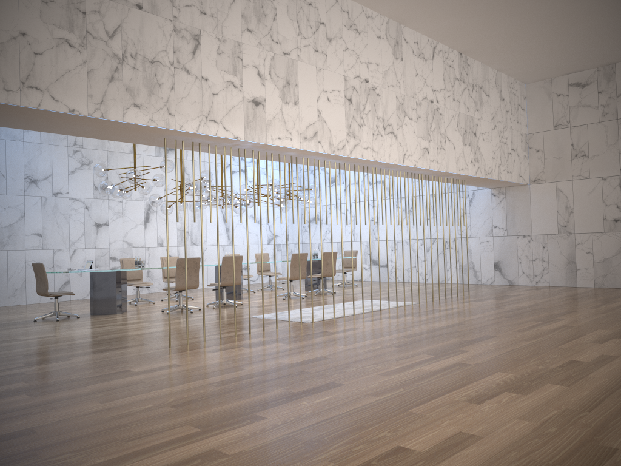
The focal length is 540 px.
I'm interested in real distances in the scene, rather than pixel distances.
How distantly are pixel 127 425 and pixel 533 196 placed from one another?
12000 mm

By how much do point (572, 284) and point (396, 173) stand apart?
18.1ft

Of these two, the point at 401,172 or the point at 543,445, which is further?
the point at 401,172

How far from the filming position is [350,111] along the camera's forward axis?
8375 millimetres

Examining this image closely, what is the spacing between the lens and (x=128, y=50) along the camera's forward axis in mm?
5725

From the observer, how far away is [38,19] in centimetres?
508

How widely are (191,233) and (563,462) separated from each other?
13746 mm

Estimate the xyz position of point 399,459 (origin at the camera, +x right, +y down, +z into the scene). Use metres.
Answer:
(0.47, 1.18, 2.82)

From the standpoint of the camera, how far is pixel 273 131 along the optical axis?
23.6 feet

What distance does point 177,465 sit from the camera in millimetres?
2818

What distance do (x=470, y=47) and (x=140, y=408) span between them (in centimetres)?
956

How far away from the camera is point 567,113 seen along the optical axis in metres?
12.7

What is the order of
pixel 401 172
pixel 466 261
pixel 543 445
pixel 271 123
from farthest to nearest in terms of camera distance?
pixel 466 261
pixel 401 172
pixel 271 123
pixel 543 445

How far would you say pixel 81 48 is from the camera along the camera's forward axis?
5363 millimetres

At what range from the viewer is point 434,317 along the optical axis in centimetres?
820

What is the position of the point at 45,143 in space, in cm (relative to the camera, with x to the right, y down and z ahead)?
(-628, -212, 1276)

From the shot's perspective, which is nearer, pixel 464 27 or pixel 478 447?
pixel 478 447

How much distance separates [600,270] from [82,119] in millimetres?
11304

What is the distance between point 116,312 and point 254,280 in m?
7.56

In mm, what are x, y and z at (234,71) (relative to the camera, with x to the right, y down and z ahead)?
(-948, -2030, 6755)

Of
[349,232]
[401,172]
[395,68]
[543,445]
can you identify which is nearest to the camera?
[543,445]

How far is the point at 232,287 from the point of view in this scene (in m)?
11.9

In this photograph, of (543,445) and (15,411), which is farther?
(15,411)
